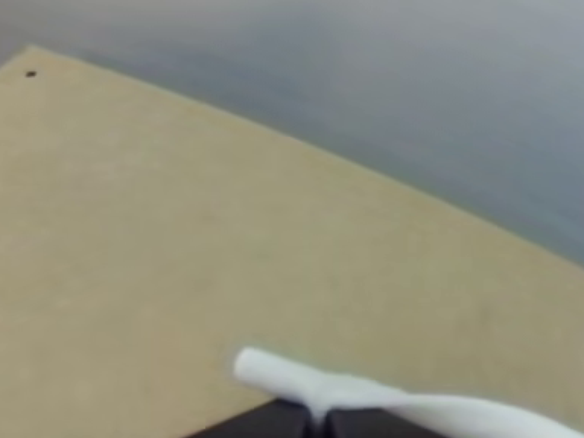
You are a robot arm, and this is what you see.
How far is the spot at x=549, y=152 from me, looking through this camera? Around 37.5 centimeters.
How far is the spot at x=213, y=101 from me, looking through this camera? Around 44.9 centimeters.
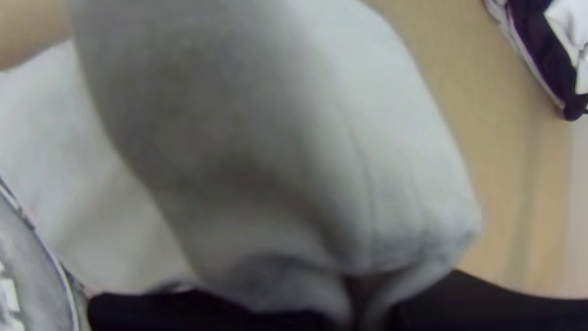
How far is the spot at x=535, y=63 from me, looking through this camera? Around 39.4 centimeters.
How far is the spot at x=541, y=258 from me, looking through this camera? Around 54.6 centimeters.
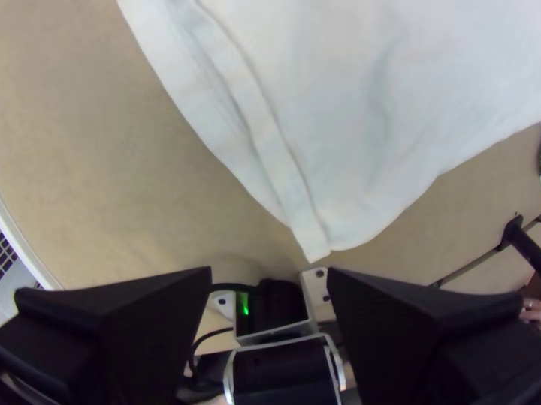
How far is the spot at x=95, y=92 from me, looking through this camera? Around 14.1 centimeters.
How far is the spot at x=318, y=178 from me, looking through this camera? Around 19.2 centimeters.
